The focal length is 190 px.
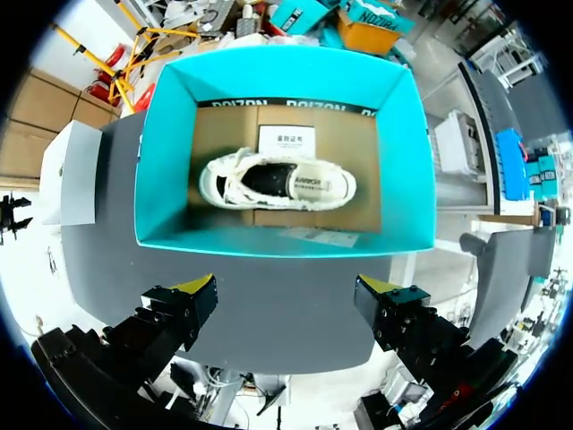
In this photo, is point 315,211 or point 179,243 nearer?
point 179,243

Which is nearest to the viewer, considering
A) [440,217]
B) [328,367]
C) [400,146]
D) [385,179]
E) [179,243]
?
[179,243]

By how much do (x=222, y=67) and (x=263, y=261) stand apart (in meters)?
0.35

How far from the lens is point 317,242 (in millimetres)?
247

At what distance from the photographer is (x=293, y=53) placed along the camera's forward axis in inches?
8.02

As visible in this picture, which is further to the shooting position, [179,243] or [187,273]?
[187,273]

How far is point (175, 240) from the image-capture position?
22.4 cm

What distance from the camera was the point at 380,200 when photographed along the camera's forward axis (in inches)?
13.49

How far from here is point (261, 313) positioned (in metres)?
0.35

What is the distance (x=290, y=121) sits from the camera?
34.2 cm

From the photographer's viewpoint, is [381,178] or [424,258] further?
[424,258]

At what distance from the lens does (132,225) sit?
0.34 meters

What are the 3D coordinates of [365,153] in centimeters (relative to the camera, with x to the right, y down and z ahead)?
(15.5, -11.8, 34.3)

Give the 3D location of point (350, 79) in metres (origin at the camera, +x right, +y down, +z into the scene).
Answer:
(0.105, -0.224, 0.247)

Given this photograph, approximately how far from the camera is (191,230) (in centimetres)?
30.8

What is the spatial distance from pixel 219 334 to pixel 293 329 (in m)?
0.17

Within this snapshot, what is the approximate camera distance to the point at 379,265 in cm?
35.3

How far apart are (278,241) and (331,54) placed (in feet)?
0.93

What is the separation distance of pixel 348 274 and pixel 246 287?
20.5 centimetres

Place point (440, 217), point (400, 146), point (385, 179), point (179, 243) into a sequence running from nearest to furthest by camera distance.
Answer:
1. point (179, 243)
2. point (400, 146)
3. point (385, 179)
4. point (440, 217)

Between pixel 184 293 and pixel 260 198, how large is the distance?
0.607ft

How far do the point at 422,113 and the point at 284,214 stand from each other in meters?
0.29

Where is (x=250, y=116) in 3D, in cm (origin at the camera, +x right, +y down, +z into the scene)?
(-7.5, -19.2, 34.0)
